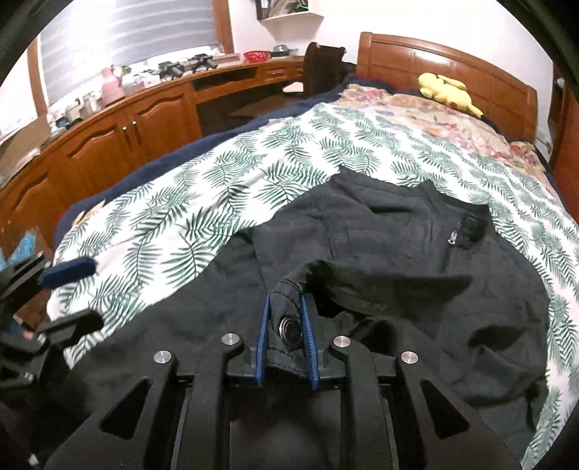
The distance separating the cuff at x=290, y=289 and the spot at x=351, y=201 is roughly 24.0 cm.
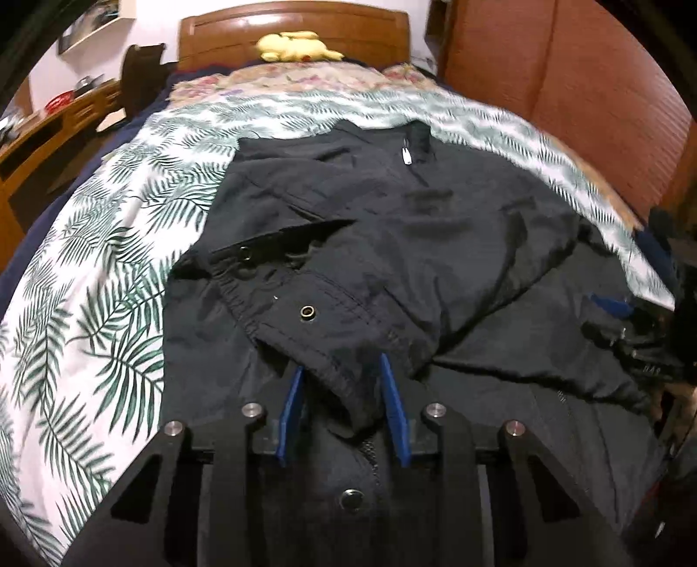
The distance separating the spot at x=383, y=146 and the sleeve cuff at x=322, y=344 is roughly 36.2 cm.
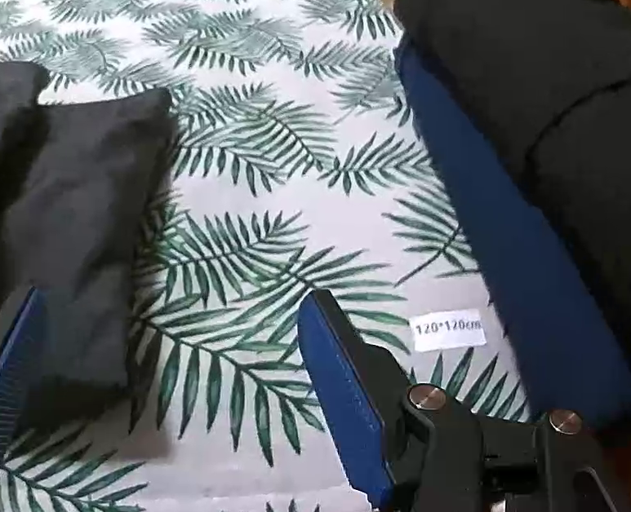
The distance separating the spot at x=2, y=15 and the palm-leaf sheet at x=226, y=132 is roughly 54.8 cm.
